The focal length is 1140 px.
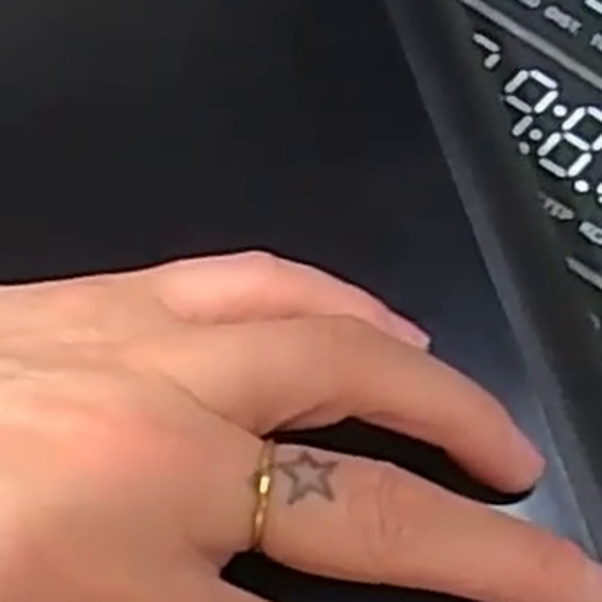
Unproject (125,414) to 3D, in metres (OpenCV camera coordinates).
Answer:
(-0.028, 0.018, 0.180)

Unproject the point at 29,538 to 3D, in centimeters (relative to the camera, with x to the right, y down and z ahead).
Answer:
(-4.0, 3.5, 16.7)

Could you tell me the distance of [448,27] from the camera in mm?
270

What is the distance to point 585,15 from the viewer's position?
329mm

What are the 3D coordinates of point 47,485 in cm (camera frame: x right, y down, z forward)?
(-3.8, 2.8, 17.1)

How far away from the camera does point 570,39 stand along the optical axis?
12.67 inches

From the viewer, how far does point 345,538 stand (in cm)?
18.0

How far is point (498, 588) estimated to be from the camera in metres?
0.19

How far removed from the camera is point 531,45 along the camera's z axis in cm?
32.0

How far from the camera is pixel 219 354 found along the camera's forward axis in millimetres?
190

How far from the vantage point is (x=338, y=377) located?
18.7 cm

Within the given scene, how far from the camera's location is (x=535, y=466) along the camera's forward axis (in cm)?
20.8
